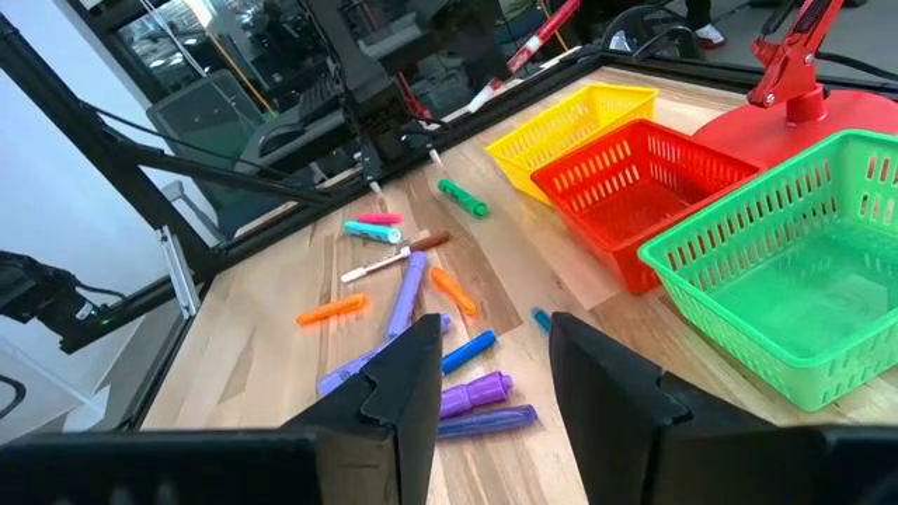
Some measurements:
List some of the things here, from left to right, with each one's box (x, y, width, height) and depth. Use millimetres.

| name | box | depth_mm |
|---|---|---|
| office chair | [146, 70, 119, 142] | 2654 |
| orange marker | [296, 293, 72, 32] | 471 |
| teal marker | [344, 220, 59, 24] | 564 |
| pink marker | [356, 213, 47, 13] | 610 |
| purple marker | [384, 251, 44, 91] | 401 |
| brown marker | [410, 230, 40, 21] | 502 |
| orange marker | [429, 267, 48, 49] | 430 |
| purple marker | [436, 404, 101, 35] | 282 |
| green marker | [438, 180, 50, 39] | 516 |
| purple marker | [439, 372, 75, 47] | 294 |
| blue marker | [441, 330, 56, 46] | 338 |
| yellow plastic basket | [485, 84, 173, 121] | 527 |
| red plastic basket | [532, 119, 230, 174] | 421 |
| green plastic basket | [640, 130, 258, 281] | 277 |

